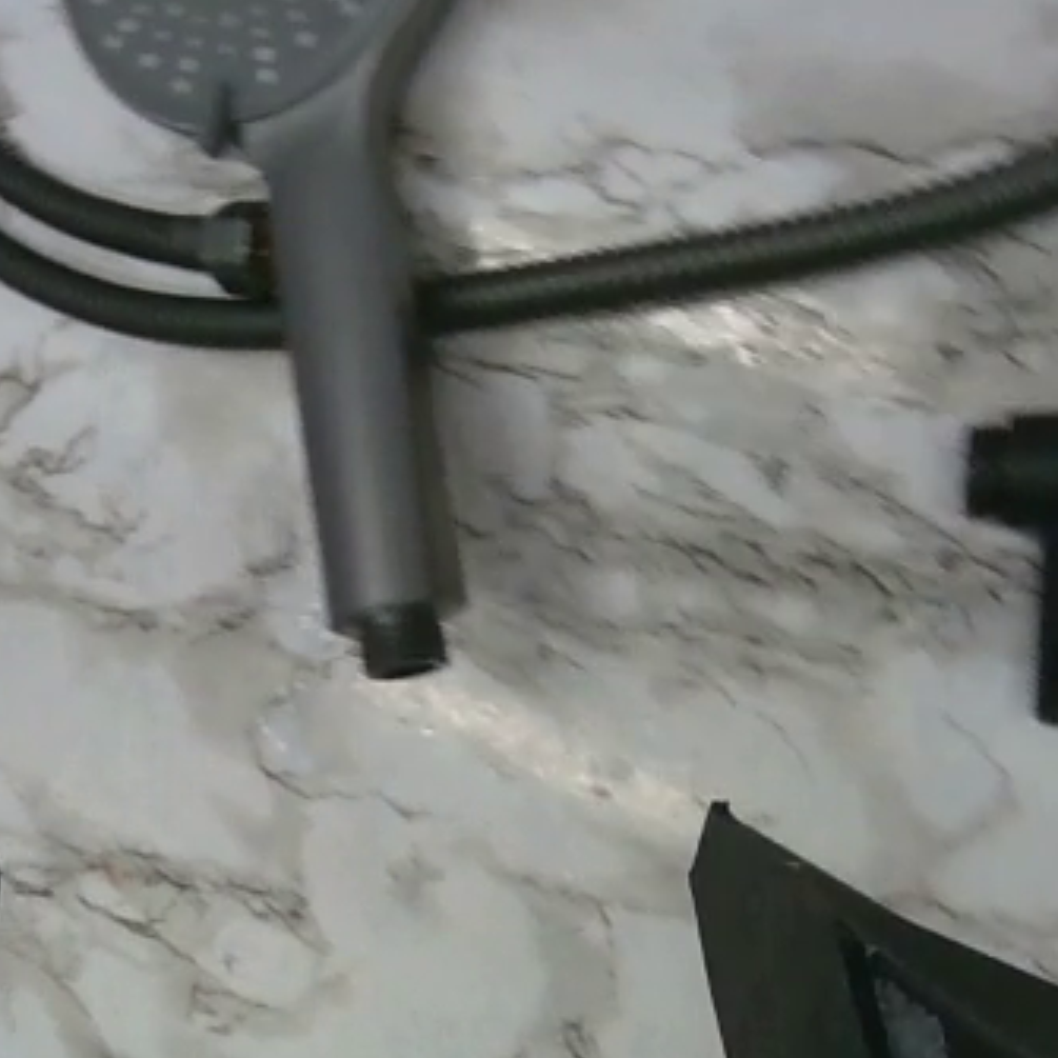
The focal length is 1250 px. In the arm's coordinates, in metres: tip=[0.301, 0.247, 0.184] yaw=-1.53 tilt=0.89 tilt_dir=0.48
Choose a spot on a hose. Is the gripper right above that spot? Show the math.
Hose: at (882, 219)
Going straight down, the gripper lands at: (693, 704)
Offset right in the picture ≈ 0.042 m
Offset up in the picture ≈ 0.103 m
Picture right, in the arm's axes = (cos(yaw), sin(yaw)) = (cos(-1.53), sin(-1.53)) = (0.041, -0.999)
Picture up, in the arm's axes = (-sin(yaw), cos(yaw)) = (0.999, 0.041)
Move = offset right × picture right + offset up × picture up = 0.042 × (0.041, -0.999) + 0.103 × (0.999, 0.041) = (0.105, -0.038) m
Goal = tip + move = (0.301, 0.247) + (0.105, -0.038) = (0.406, 0.209) m
Distance to move = √(0.105² + (-0.038)²) = 0.112 m
Lined up (within 0.02 m)? 0.112 ≥ 0.02, so no
